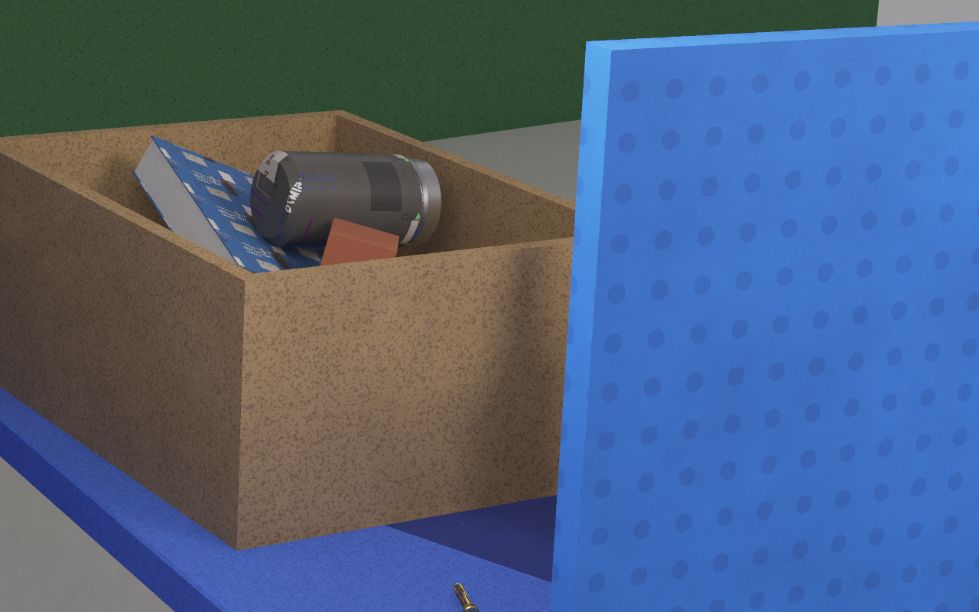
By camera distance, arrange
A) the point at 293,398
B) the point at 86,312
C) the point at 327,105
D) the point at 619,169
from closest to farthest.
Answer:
the point at 619,169, the point at 293,398, the point at 86,312, the point at 327,105

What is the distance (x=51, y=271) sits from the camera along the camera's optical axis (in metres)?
1.855

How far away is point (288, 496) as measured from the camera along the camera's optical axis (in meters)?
1.680

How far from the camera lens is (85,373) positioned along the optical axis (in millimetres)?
1827

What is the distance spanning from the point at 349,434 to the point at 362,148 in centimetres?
41.6

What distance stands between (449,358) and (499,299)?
4.9cm

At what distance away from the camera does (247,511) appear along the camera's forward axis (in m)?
1.667

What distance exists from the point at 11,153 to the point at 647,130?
0.840 metres

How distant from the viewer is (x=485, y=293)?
172.3 cm

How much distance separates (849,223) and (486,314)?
52.0 cm

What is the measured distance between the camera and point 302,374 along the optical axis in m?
1.663

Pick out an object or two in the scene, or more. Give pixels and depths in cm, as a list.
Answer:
- jar (343, 192): 185.8 cm

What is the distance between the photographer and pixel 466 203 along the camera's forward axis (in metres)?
1.947

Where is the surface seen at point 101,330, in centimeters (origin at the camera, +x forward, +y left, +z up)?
(179.9, 25.4, -1.6)

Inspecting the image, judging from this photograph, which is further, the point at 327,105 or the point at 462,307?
the point at 327,105

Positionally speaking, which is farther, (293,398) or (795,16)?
(795,16)

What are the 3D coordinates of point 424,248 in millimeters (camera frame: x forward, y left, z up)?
(2000, 47, 42)

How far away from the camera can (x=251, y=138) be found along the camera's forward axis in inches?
80.76
